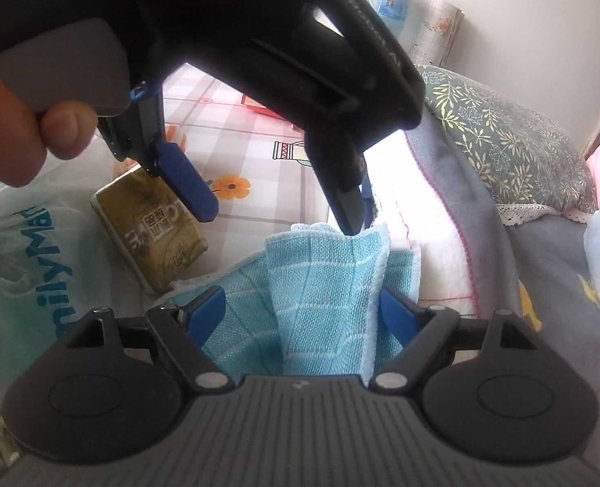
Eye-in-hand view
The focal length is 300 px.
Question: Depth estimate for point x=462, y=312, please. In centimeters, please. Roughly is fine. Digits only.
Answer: 16

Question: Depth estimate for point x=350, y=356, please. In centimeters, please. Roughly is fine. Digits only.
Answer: 14

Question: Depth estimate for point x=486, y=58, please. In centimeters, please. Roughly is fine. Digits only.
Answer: 129

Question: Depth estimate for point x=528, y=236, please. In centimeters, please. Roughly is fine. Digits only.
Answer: 27

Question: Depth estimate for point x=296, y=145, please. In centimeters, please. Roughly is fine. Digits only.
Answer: 36

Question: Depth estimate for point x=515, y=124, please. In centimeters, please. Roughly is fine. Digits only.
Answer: 33

